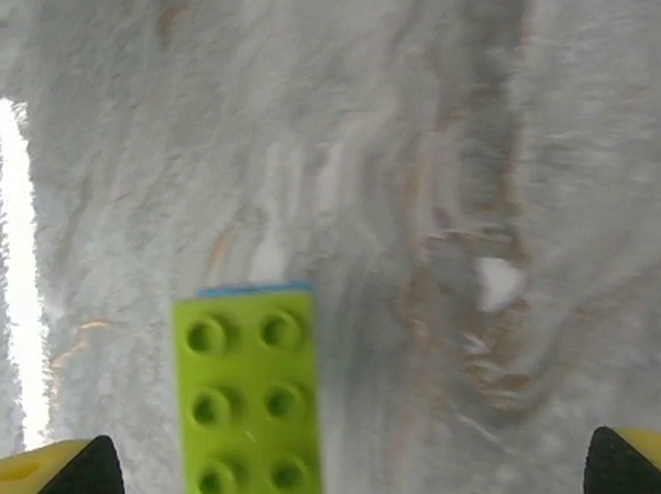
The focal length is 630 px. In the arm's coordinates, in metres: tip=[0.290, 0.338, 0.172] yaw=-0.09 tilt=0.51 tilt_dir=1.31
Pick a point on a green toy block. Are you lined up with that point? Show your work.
Green toy block: pixel (250, 483)
Where the gripper would land: (330, 395)
Error right in the picture ≈ -0.018 m
Error up in the picture ≈ -0.020 m
Picture right, in the arm's axes = (cos(yaw), sin(yaw)) = (cos(-0.09), sin(-0.09)) = (0.996, -0.090)
Picture up, in the arm's axes = (-sin(yaw), cos(yaw)) = (0.090, 0.996)
Move = error right * picture right + error up * picture up = -0.018 * (0.996, -0.090) + (-0.020) * (0.090, 0.996) = (-0.020, -0.018) m
Target = tip + move = (0.290, 0.338) + (-0.020, -0.018) = (0.270, 0.320) m
Distance to move = sqrt((-0.020)^2 + (-0.018)^2) = 0.027 m
Lined up (within 0.02 m)? 0.027 >= 0.02, so no
